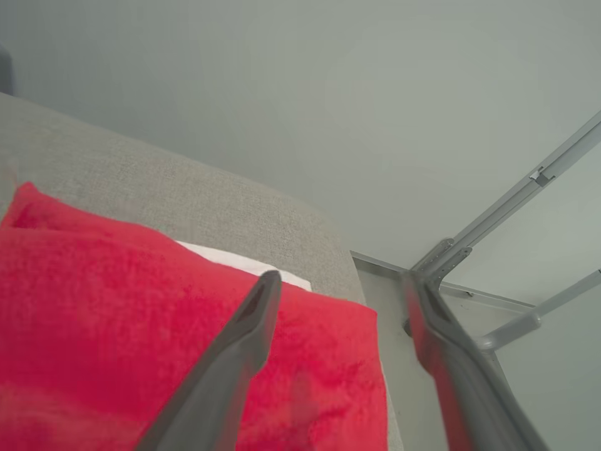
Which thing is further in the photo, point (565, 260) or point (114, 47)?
point (565, 260)

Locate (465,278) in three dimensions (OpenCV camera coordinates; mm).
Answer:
(524, 167, 925)

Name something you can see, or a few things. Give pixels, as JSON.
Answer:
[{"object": "red garment", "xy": [94, 326]}]

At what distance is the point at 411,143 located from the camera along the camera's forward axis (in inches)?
24.57

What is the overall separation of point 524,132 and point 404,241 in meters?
0.370

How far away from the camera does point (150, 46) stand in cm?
49.7

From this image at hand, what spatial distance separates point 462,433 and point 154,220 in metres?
0.229

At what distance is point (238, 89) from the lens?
0.545 metres

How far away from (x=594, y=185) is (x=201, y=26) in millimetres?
902

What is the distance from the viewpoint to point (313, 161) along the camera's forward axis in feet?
2.112

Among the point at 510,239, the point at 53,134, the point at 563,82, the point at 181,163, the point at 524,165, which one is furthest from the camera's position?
the point at 510,239

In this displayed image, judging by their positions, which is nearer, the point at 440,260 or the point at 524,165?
the point at 524,165

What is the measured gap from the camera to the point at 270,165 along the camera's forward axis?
0.643m

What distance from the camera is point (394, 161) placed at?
0.651 metres

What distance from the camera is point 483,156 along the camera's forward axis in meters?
0.650

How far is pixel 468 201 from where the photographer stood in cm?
73.3

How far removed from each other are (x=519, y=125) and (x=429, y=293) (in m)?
0.693

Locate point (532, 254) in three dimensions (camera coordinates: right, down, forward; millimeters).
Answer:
(698, 83, 852)
